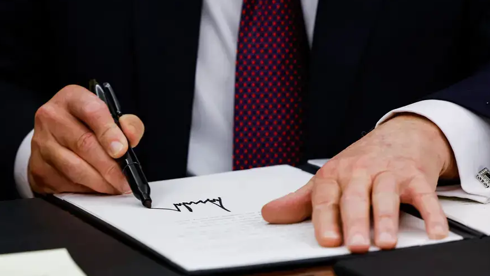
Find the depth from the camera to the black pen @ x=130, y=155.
It's 0.915 meters away.
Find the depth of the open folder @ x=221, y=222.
It's 0.810 meters away.
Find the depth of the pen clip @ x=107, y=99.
It's 0.956 meters away.
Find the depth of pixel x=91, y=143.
It's 0.927 meters away.
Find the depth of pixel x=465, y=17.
It's 1.169 meters away.
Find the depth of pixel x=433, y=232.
It's 0.768 meters away.
